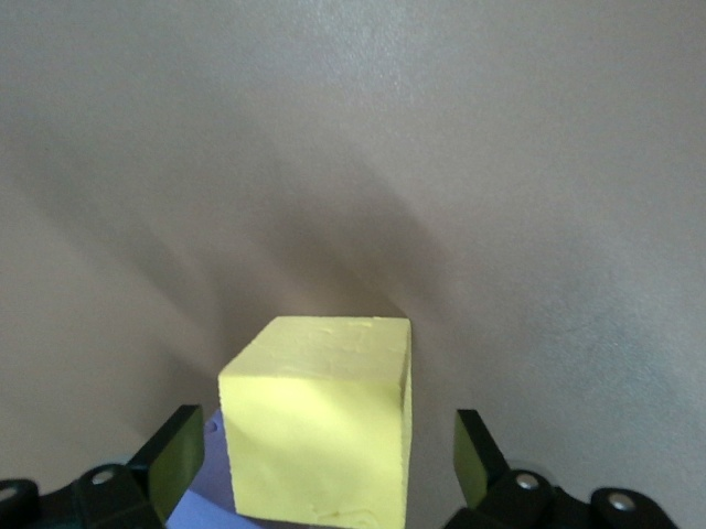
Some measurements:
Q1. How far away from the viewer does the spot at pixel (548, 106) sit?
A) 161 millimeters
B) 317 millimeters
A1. A)

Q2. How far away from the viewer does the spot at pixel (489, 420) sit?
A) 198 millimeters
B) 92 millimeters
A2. A)

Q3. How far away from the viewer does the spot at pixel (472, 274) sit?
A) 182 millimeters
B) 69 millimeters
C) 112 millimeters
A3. A)

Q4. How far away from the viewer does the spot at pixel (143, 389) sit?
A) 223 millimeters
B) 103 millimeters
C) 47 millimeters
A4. A)

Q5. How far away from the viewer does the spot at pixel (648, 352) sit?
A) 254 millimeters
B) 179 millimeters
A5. B)

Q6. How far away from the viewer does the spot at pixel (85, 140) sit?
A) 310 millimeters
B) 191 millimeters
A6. B)

